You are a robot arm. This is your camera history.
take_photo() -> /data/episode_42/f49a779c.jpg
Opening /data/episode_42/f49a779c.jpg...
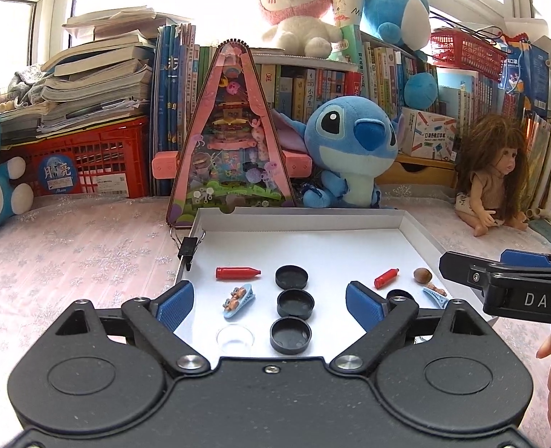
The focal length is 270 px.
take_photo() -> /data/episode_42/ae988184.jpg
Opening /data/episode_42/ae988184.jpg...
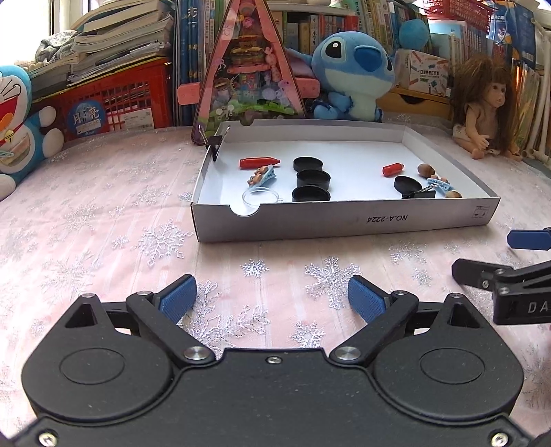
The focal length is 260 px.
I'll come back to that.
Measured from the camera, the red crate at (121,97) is 37.9 centimeters away.
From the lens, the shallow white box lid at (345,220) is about 18.3 centimeters away.
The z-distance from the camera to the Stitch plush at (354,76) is 33.4 centimeters.
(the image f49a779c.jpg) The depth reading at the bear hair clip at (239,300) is 22.8 centimeters.
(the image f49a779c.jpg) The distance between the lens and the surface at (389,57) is 42.9 centimeters.
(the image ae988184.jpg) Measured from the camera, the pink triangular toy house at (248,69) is 33.1 centimeters away.
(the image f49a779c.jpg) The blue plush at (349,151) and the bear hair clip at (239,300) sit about 23.4 centimeters from each other.
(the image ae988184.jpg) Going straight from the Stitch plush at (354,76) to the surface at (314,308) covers 34.3 centimeters.
